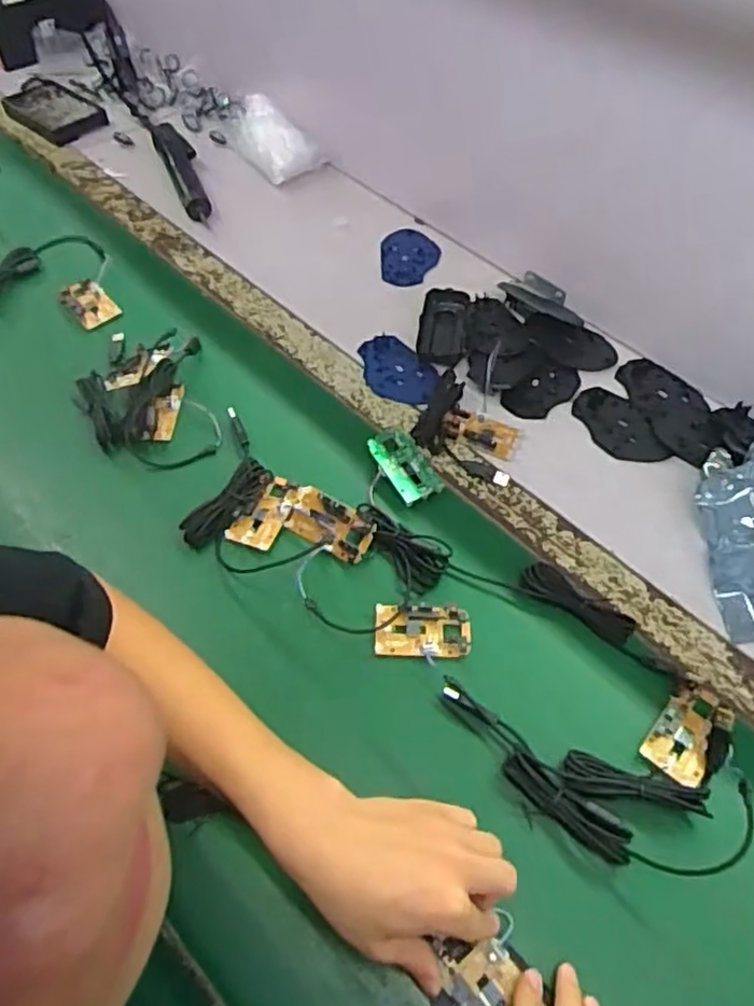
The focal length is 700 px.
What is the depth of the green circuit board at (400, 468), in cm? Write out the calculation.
Endpoints: (378, 432), (427, 498)
True size ≈ 7.8 cm
Size in the image = √((427 − 378)² + (498 − 432)²) = 82 px
Depth = focal length × true size ÷ size in the image = 700 × 7.8 ÷ 82 = 66.6 cm
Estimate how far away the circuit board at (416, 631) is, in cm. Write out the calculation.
Endpoints: (374, 629), (471, 633)
True size ≈ 8.0 cm
Size in the image = √((471 − 374)² + (633 − 629)²) = 97 px
Depth = focal length × true size ÷ size in the image = 700 × 8.0 ÷ 97 = 57.7 cm
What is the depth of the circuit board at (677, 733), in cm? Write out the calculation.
Endpoints: (712, 696), (664, 774)
True size ≈ 6.9 cm
Size in the image = √((712 − 664)² + (774 − 696)²) = 92 px
Depth = focal length × true size ÷ size in the image = 700 × 6.9 ÷ 92 = 52.5 cm
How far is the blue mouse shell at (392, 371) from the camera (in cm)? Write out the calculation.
Endpoints: (359, 346), (429, 399)
True size ≈ 9.6 cm
Size in the image = √((429 − 359)² + (399 − 346)²) = 88 px
Depth = focal length × true size ÷ size in the image = 700 × 9.6 ÷ 88 = 76.4 cm
